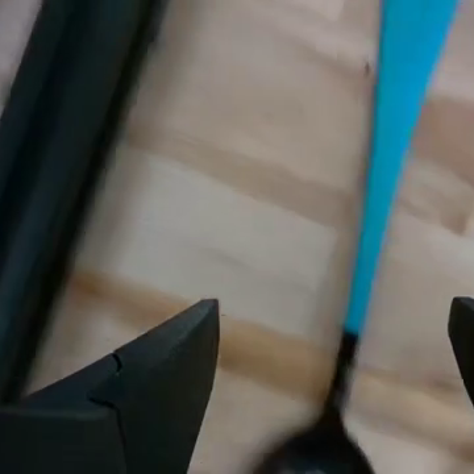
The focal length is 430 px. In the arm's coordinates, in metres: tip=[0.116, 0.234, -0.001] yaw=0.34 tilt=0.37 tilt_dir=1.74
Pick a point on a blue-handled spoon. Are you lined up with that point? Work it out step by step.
Blue-handled spoon: pixel (381, 184)
Where the gripper would land: (331, 308)
Gap right in the picture ~ 0.015 m
Gap up in the picture ~ 0.035 m
Picture right, in the arm's axes = (cos(yaw), sin(yaw)) = (cos(0.34), sin(0.34)) = (0.943, 0.333)
Picture up, in the arm's axes = (-sin(yaw), cos(yaw)) = (-0.333, 0.943)
Move = gap right * picture right + gap up * picture up = 0.015 * (0.943, 0.333) + 0.035 * (-0.333, 0.943) = (0.002, 0.038) m
New position = tip + move = (0.116, 0.234) + (0.002, 0.038) = (0.118, 0.272) m
Distance to move = sqrt(0.002**2 + 0.038**2) = 0.038 m
Lined up (within 0.02 m)? 0.038 >= 0.02, so no
